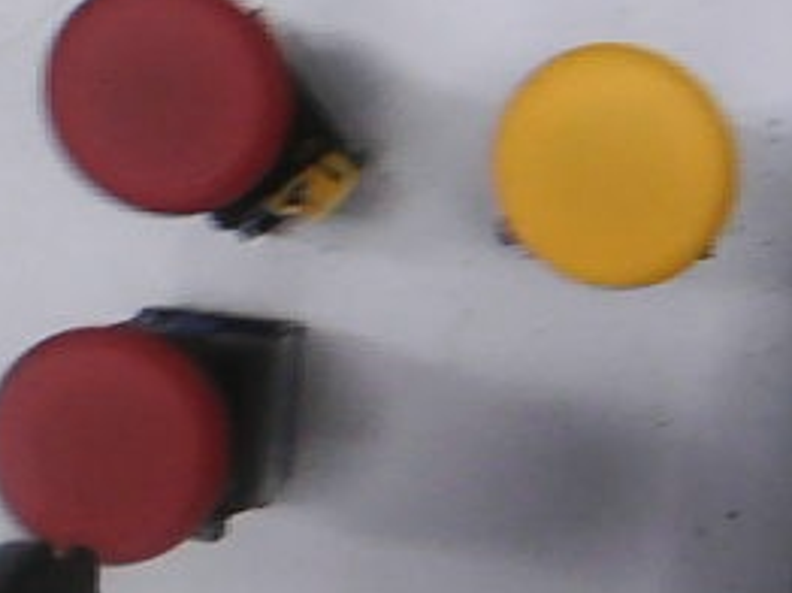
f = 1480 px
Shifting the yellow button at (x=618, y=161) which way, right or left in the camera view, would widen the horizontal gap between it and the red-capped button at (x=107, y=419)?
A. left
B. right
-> B
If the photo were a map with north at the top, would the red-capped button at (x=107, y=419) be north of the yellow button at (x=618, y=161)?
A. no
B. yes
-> A
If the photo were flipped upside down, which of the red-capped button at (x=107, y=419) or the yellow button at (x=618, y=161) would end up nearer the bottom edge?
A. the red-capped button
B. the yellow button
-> B
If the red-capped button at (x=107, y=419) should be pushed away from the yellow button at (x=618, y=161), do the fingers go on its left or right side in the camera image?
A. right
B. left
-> A
